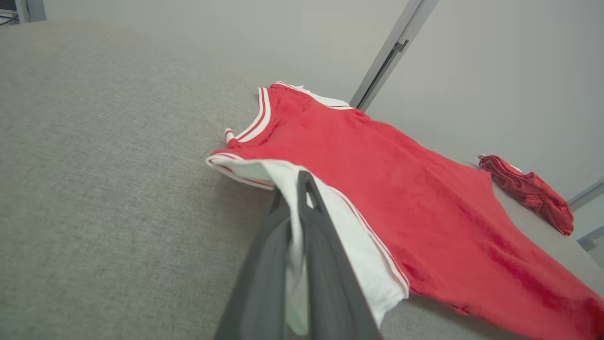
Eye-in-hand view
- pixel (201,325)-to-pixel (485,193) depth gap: 24.2 centimetres
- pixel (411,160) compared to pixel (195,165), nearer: Pixel (195,165)
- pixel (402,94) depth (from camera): 74.3 centimetres
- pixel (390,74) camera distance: 70.8 centimetres
